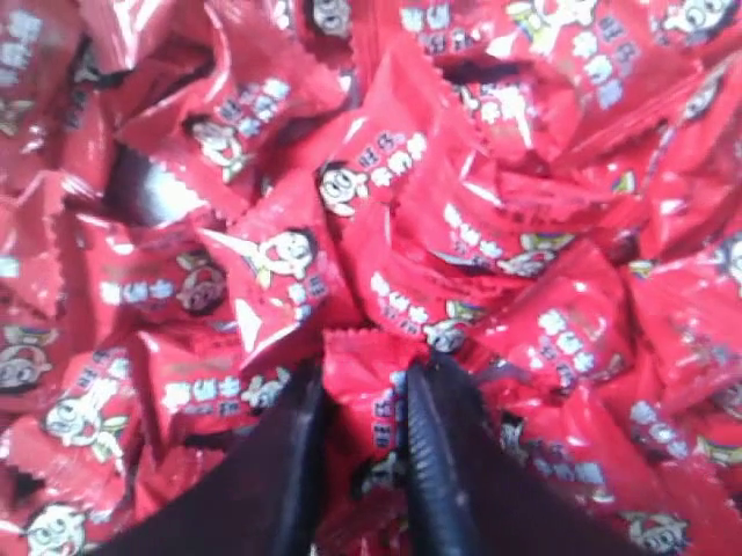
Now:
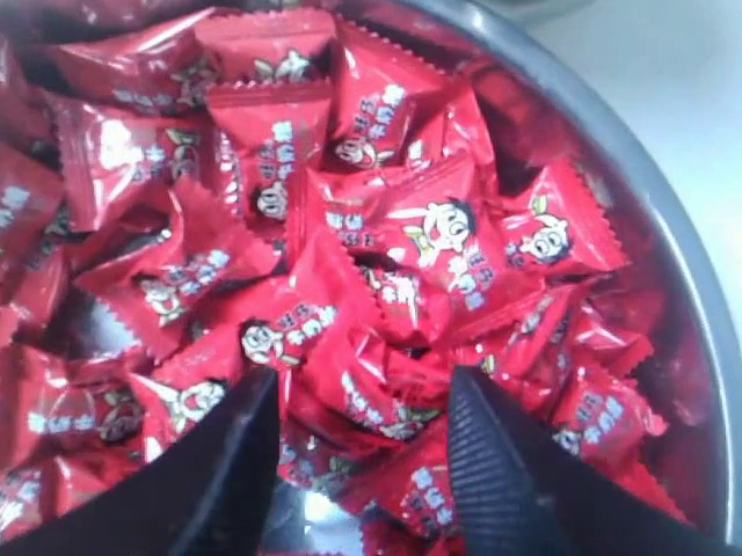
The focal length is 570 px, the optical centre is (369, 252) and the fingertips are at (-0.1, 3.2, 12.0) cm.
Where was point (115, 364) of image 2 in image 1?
[182, 226]
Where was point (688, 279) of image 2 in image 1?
out of view
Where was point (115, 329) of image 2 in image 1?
[176, 192]
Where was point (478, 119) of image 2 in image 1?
out of view
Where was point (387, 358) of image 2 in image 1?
[499, 178]
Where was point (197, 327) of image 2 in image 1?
[268, 184]
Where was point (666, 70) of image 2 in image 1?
out of view
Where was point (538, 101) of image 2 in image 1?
out of view
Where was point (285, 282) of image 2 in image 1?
[361, 113]
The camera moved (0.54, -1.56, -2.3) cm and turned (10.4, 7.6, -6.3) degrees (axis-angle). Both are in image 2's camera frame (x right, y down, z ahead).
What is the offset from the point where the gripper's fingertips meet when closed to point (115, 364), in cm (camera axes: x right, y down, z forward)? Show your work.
Match in image 1: (182, 226)
Lens distortion: small
Corrected for the turn = (182, 226) rotated by (-10.4, -7.6, 6.3) degrees = (91, 305)
Shift in y = 305 - 364 = -59 px
Pixels from centre = 305 - 252 = 53 px
Depth = (focal length * move down - pixels from centre * move ahead) / shift = (570 * (-1.56) - 53 * (-2.3)) / (-59) = (-889.2 - (-121.9)) / (-59) = -767.3 / (-59) = 13.0 cm
Right of the camera = (x - centre x) * depth / focal length = (115 - 369) * 13.0 / 570 = -5.8 cm
Down from the camera = (y - centre y) * depth / focal length = (364 - 252) * 13.0 / 570 = 2.6 cm
Offset = (right, down, depth) - fingertips = (-5.8, 2.6, 13.0) - (-0.1, 3.2, 12.0) = (-5.7, -0.6, 1.0) cm
Between the fingers? no
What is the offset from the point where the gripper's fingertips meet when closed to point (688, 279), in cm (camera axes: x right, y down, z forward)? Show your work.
Match in image 1: out of view, so can't triangulate
Depth: about 12.9 cm
Right of the camera = (x - centre x) * depth / focal length = (688 - 369) * 12.9 / 570 = 7.2 cm
Down from the camera = (y - centre y) * depth / focal length = (279 - 252) * 12.9 / 570 = 0.6 cm
Offset = (right, down, depth) - fingertips = (7.2, 0.6, 12.9) - (-0.1, 3.2, 12.0) = (7.3, -2.6, 0.9) cm
Between the fingers? no
